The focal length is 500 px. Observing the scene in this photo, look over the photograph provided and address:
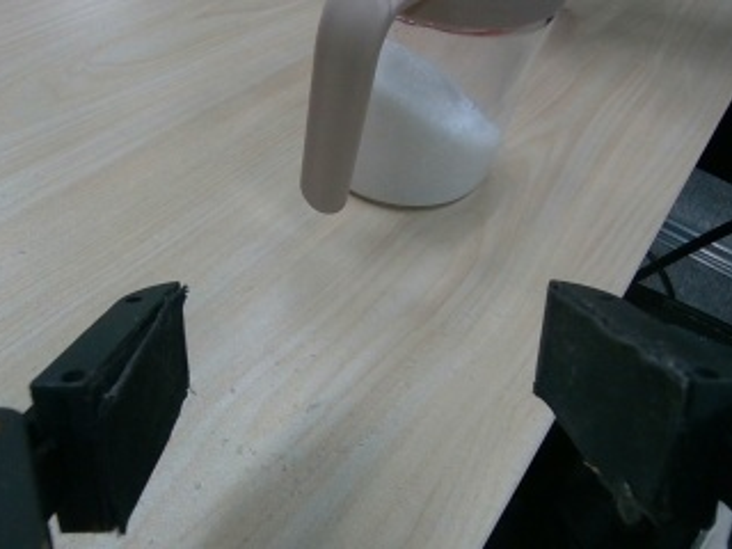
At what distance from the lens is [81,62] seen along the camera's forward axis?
237 millimetres

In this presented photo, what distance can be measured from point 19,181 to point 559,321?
20.1 cm

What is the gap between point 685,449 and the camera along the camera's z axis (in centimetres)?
6.7

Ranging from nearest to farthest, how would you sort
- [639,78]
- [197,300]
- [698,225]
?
1. [197,300]
2. [639,78]
3. [698,225]

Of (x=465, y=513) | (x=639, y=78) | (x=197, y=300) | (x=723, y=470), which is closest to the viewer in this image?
(x=723, y=470)

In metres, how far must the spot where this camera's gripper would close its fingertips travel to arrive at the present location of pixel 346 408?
0.05

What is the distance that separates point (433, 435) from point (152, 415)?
96 mm

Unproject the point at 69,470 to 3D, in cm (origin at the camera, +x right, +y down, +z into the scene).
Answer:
(-3.9, 2.6, 6.2)

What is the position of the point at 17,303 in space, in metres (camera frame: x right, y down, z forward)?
(-0.116, 0.009, 0.155)

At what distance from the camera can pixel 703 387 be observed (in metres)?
0.07

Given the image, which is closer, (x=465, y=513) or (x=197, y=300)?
(x=465, y=513)

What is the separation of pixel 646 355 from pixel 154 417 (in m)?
0.08

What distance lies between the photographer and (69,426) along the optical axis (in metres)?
0.06

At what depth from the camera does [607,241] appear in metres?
0.21

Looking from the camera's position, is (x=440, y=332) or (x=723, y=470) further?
(x=440, y=332)

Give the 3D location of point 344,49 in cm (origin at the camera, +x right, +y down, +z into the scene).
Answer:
(-0.6, -5.9, 12.9)

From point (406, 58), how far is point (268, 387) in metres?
0.11

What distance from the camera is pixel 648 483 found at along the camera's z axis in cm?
7.1

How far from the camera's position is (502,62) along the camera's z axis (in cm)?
16.4

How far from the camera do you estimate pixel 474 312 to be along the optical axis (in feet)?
0.60

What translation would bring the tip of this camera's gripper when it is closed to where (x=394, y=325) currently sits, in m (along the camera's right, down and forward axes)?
(0.010, 0.010, 0.060)

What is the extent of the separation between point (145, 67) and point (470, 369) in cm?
21.3

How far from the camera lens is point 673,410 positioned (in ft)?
0.22

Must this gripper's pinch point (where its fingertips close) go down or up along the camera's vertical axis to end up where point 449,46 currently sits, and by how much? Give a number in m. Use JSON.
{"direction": "up", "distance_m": 0.077}

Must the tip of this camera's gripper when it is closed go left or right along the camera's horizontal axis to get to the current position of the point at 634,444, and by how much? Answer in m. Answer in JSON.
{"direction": "right", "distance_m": 0.038}

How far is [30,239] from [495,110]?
0.575 feet

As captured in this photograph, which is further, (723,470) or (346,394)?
(346,394)
